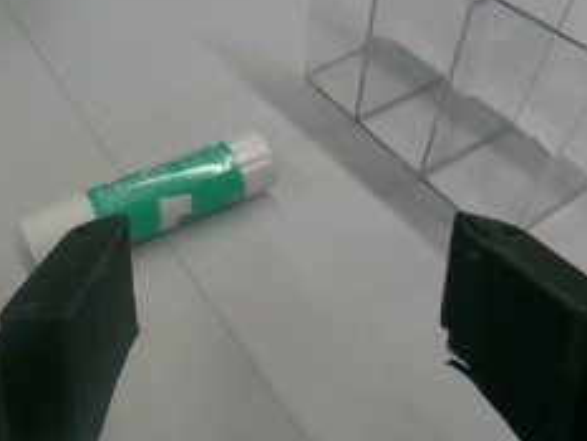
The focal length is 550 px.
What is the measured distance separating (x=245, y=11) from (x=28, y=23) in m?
0.126

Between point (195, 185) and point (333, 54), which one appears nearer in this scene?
point (195, 185)

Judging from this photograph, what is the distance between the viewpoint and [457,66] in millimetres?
188

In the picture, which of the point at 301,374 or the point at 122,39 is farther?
the point at 122,39

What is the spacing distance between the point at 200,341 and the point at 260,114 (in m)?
0.118

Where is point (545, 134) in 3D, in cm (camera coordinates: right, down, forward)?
(7.7, -2.6, 17.6)

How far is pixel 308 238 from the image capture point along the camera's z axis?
21.6 centimetres

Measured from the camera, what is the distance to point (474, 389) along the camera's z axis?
0.180m

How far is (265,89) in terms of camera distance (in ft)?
0.888

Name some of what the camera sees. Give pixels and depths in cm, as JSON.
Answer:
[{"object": "glue stick", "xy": [149, 195], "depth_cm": 19.7}]

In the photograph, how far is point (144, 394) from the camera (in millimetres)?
175

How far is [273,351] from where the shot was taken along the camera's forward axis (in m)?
0.186

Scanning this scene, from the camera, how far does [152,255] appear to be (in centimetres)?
20.8

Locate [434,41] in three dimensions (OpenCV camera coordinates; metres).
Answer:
(0.047, -0.061, 0.191)

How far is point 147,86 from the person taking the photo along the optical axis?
0.270 m

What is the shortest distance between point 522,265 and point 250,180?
0.459 ft

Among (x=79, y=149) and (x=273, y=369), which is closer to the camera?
(x=273, y=369)

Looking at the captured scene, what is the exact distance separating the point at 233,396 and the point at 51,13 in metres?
0.256
